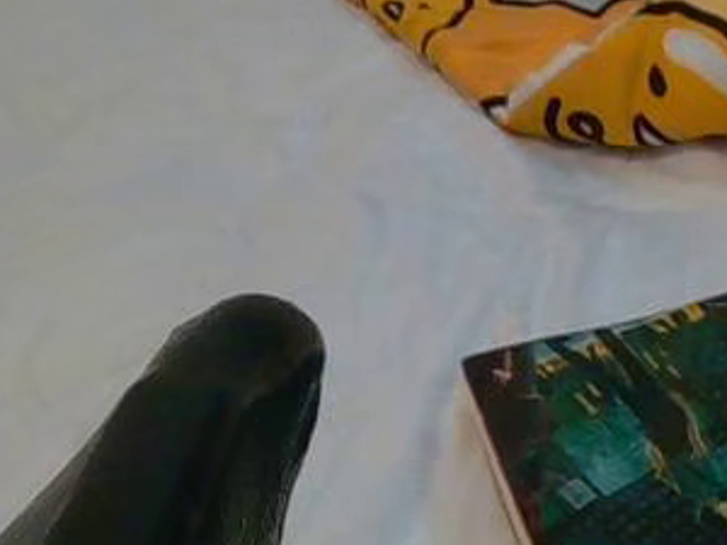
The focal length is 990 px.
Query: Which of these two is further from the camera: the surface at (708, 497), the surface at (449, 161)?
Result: the surface at (449, 161)
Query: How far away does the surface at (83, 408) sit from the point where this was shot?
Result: 34.6cm
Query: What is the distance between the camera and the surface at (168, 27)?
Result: 60.2cm
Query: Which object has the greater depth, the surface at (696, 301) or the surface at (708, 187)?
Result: the surface at (708, 187)
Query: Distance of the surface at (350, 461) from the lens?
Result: 29.6cm
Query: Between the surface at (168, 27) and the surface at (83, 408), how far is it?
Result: 32.1cm
